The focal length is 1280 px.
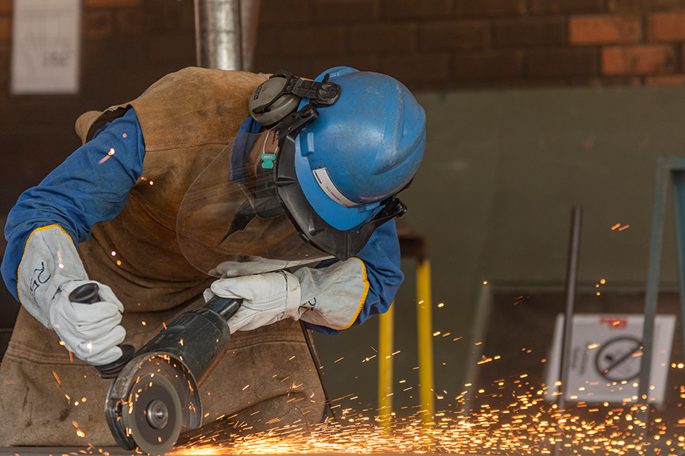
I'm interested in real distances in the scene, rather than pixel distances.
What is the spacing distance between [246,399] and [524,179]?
3.95m

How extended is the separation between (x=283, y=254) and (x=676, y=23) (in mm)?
4710

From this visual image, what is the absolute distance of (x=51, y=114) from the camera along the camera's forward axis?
7445 mm

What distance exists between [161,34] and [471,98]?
1.82 meters

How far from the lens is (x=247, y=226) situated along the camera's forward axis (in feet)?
8.35

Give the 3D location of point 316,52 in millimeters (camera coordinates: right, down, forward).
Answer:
(-147, -984, 7187)

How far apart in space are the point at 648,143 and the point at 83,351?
517 centimetres

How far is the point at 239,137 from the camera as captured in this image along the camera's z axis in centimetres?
251

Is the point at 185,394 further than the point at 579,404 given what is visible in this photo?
No

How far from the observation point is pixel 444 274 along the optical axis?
7098 mm

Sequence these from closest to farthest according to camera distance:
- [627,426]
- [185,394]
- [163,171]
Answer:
1. [185,394]
2. [163,171]
3. [627,426]

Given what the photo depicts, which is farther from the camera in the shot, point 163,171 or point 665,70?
point 665,70

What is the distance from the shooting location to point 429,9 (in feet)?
23.0

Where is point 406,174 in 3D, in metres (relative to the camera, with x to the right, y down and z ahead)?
(0.13, -0.10, 2.49)

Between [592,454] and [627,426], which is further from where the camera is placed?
[627,426]

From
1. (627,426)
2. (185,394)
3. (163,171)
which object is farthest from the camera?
(627,426)

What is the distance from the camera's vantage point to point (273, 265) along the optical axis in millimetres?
2746

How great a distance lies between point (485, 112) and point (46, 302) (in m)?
4.98

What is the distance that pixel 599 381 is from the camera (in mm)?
6684

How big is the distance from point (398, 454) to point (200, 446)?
0.68 metres

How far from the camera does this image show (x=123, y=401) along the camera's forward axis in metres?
1.91

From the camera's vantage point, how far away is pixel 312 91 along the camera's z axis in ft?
7.91

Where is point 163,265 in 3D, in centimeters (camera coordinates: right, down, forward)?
(-45, 10, 324)
